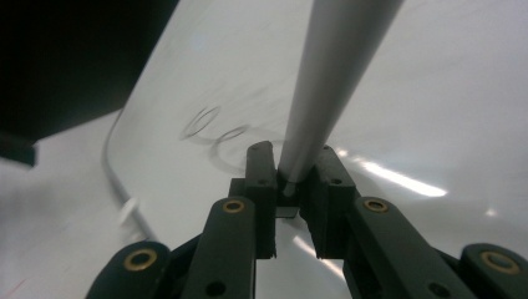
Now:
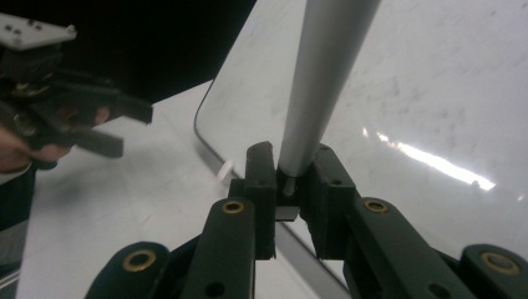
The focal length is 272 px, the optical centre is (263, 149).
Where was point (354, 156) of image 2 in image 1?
hidden
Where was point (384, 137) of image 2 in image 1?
hidden
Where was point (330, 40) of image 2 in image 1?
on the gripper
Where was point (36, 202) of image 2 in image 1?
out of view
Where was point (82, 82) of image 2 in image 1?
out of view
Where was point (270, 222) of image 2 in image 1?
on the gripper
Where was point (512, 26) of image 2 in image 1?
[439, 23]
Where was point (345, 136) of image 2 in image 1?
hidden
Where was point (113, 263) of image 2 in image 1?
on the gripper
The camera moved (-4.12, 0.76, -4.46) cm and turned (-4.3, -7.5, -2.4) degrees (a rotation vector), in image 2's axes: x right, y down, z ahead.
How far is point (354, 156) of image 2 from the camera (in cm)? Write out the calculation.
Same point in image 1: hidden, so can't triangulate
Estimated depth ≈ 18.1 cm
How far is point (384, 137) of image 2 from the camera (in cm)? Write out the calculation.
Same point in image 1: hidden, so can't triangulate
Estimated depth ≈ 17.0 cm
